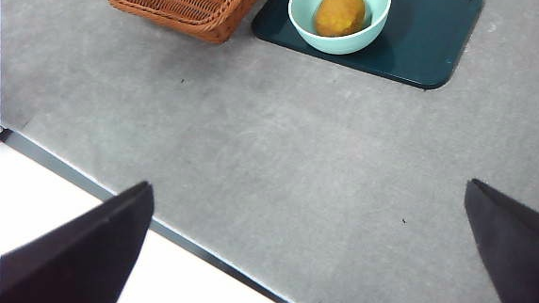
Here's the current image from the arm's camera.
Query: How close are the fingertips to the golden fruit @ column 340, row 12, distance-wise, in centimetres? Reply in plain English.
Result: Measured from the fingertips, the golden fruit @ column 340, row 12 is 39cm away.
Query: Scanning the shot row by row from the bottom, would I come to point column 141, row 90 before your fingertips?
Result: No.
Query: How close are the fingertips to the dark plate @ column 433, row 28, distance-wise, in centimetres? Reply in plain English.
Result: Measured from the fingertips, the dark plate @ column 433, row 28 is 43cm away.
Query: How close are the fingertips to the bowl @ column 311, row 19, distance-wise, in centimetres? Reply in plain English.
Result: Measured from the fingertips, the bowl @ column 311, row 19 is 42cm away.
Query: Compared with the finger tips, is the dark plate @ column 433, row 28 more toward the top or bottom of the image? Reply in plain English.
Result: The dark plate @ column 433, row 28 is closer to the top edge than the finger tips.
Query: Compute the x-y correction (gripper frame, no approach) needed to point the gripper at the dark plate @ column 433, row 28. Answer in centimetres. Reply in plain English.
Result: The sideways and vertical offset from the gripper's axis to the dark plate @ column 433, row 28 is 15cm to the right and 4cm down.
